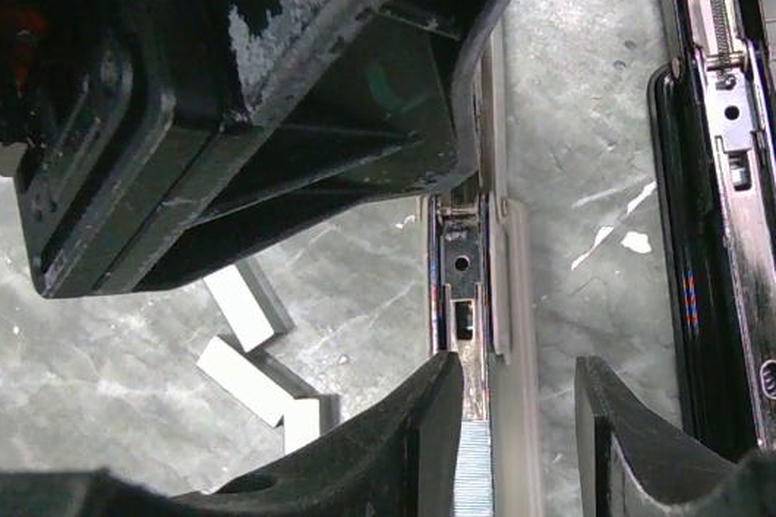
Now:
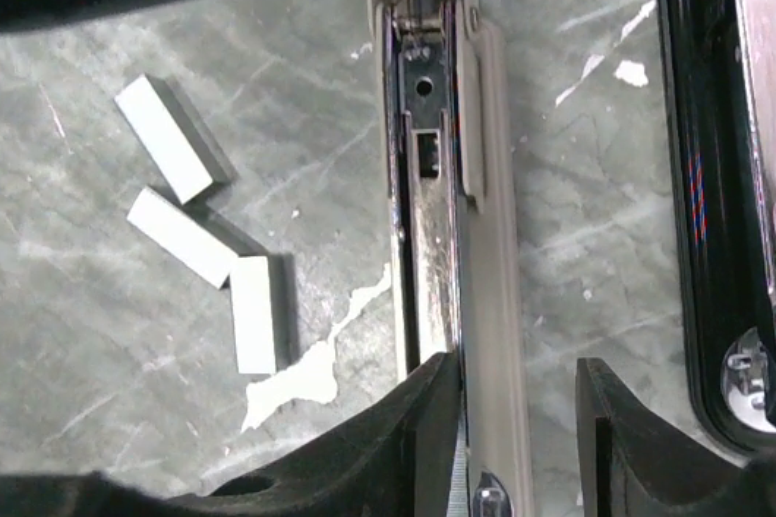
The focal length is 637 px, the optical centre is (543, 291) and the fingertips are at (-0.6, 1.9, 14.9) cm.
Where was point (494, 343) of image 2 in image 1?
[517, 475]
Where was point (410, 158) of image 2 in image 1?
[448, 323]
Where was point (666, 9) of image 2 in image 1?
[665, 192]
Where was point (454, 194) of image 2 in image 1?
[486, 354]
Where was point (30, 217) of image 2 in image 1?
[110, 359]
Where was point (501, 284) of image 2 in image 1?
[524, 426]
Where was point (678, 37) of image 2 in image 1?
[676, 216]
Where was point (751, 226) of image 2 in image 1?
[742, 376]
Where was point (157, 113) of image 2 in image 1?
[228, 274]
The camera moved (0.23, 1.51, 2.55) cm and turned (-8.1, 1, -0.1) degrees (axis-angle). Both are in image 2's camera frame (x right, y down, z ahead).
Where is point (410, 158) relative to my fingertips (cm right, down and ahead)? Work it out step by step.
Match in image 1: (448, 323)
Lens distortion: small
With the camera's turn undone = (448, 323) rotated by (8.1, -1, 0.1) degrees = (436, 233)
Parallax in y = 233 - 158 = 75 px
Pixels from centre = 233 - 291 = -58 px
Depth = (focal length * move down - pixels from centre * move ahead) / parallax = (637 * 1.51 - (-58) * 2.55) / 75 = (961.87 - (-147.9)) / 75 = 1109.77 / 75 = 14.8 cm
Right of the camera = (x - centre x) * depth / focal length = (410 - 543) * 14.8 / 637 = -3.1 cm
Down from the camera = (y - centre y) * depth / focal length = (158 - 291) * 14.8 / 637 = -3.1 cm
Offset = (right, down, depth) - fingertips = (-3.1, -3.1, 14.8) - (-0.6, 1.9, 14.9) = (-2.5, -5.0, -0.1) cm
Between the fingers? no
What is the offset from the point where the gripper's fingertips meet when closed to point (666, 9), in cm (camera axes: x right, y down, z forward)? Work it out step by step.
Match in image 1: (665, 192)
Lens distortion: small
With the camera's turn undone = (665, 192) rotated by (8.1, -1, 0.1) degrees = (658, 98)
Parallax in y = 98 - 9 = 89 px
Pixels from centre = 98 - 291 = -193 px
Depth = (focal length * move down - pixels from centre * move ahead) / parallax = (637 * 1.51 - (-193) * 2.55) / 89 = (961.87 - (-492.15)) / 89 = 1454.02 / 89 = 16.3 cm
Right of the camera = (x - centre x) * depth / focal length = (666 - 543) * 16.3 / 637 = 3.1 cm
Down from the camera = (y - centre y) * depth / focal length = (9 - 291) * 16.3 / 637 = -7.2 cm
Offset = (right, down, depth) - fingertips = (3.1, -7.2, 16.3) - (-0.6, 1.9, 14.9) = (3.7, -9.1, 1.4) cm
Between the fingers? no
